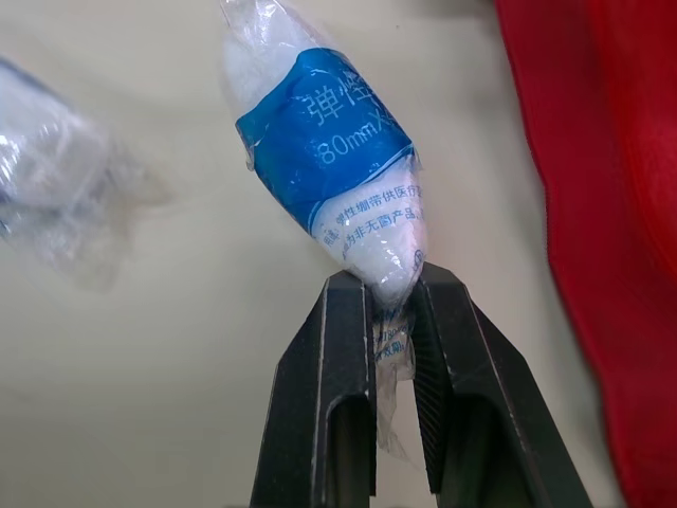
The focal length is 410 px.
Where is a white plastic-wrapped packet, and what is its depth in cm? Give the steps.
Location: (330, 152)
Edges: (283, 207), (406, 136)
Apparent span = √((406 − 283)² + (207 − 136)²) = 142 px
Real span ≈ 3.2 cm
Depth = focal length × real span ÷ apparent span = 410 × 3.2 ÷ 142 = 9.2 cm
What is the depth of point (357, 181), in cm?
8.7
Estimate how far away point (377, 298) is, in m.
0.081
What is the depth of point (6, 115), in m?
0.101
